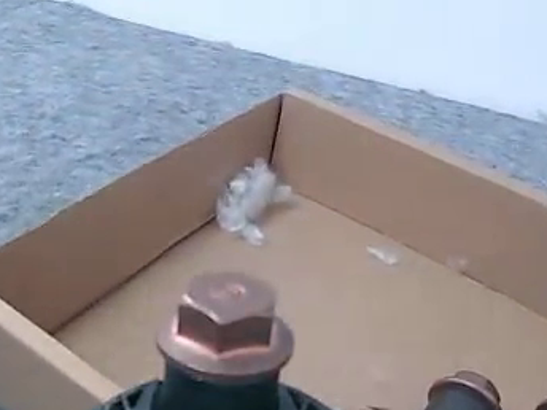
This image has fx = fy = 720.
Q: When you look at this picture and think about how far things are from the camera, which would you say is nearer, the cardboard box at pixel x=484, y=213 or the copper bolt at pixel x=221, y=396?
A: the copper bolt
Q: Tell me how much more distant point x=298, y=69 is than point x=212, y=340. I need it in cm. A rough figure will do.
A: 34 centimeters
Q: Which is closer to where the photo was taken from, point x=447, y=100 or point x=11, y=274?
A: point x=11, y=274
Q: I want to know how far the cardboard box at pixel x=484, y=213 is from the copper bolt at pixel x=221, y=396. I need it in cm. A rough figure will do.
A: 17 centimeters
Q: Is it point x=13, y=178 or point x=496, y=356 that's farther from the camera?
A: point x=13, y=178
Q: Check whether the distance from the camera to point x=18, y=140 is below 20 centimeters.
A: nope
Q: Give the 3D distance separating point x=18, y=140 and point x=212, y=340. I need it in cm. A rough figure will do.
A: 24 centimeters
